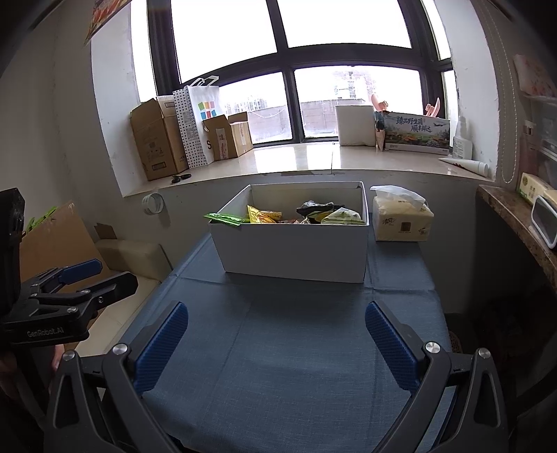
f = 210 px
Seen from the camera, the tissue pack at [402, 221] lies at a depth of 40 cm.
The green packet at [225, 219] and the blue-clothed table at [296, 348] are 25 cm apart.
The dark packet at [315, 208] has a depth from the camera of 44 cm.
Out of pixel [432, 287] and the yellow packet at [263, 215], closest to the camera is pixel [432, 287].
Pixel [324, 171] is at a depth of 54 cm.
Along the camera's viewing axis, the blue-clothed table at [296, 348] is 28 cm out.
